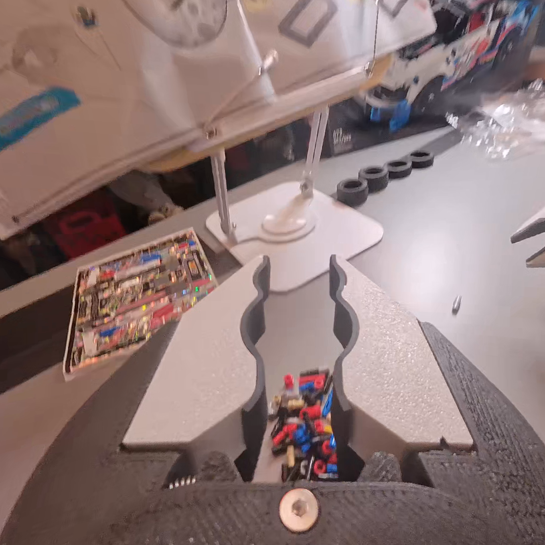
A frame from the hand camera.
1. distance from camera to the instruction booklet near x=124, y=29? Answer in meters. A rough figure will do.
0.23 m
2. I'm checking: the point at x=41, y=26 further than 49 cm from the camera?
No
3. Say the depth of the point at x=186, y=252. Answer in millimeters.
445 mm
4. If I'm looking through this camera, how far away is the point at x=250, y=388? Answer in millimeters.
74 mm
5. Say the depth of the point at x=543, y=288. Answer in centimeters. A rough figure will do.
27 cm
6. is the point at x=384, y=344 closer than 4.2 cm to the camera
No
